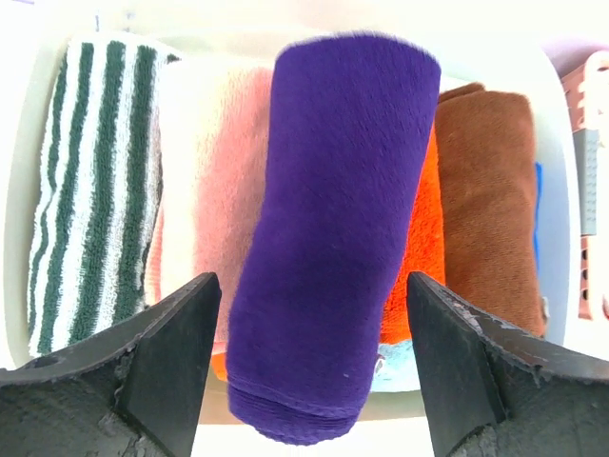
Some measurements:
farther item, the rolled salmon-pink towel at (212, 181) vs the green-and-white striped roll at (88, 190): The green-and-white striped roll
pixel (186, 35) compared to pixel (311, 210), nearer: Pixel (311, 210)
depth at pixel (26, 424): 2.1 inches
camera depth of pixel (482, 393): 3.1 inches
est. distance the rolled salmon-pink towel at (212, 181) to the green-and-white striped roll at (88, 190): 3.0 inches
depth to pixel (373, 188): 5.9 inches
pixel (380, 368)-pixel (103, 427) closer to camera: Pixel (103, 427)
